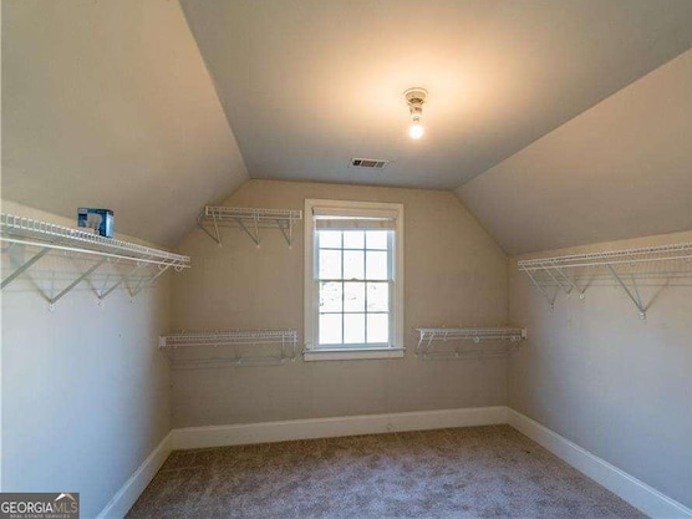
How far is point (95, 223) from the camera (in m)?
1.697
